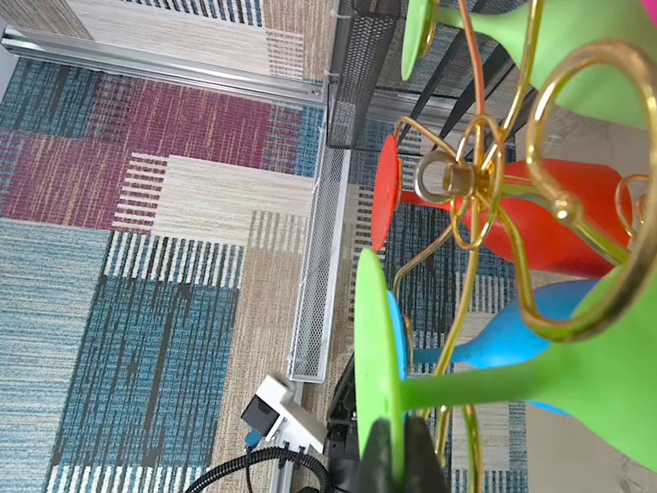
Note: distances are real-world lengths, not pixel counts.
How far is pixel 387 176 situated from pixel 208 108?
637 millimetres

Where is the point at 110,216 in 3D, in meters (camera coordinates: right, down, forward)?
(-0.358, -0.051, 0.768)

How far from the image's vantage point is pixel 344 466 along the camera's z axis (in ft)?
1.30

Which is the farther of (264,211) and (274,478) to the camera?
(264,211)

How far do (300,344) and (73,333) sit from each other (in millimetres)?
350

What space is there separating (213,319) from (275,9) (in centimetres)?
48.0

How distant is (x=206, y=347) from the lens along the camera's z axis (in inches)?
29.04

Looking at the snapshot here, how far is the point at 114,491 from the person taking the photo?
2.263 feet

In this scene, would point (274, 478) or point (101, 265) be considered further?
point (101, 265)

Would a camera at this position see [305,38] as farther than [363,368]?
Yes

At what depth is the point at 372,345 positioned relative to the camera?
4.29 inches

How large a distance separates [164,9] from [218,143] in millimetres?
221

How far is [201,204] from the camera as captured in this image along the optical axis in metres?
0.78

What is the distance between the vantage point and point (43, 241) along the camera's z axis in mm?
752

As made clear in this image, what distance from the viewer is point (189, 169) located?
796mm

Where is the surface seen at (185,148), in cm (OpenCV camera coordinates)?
(-25.4, -17.0, 80.3)

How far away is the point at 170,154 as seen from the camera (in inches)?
31.44
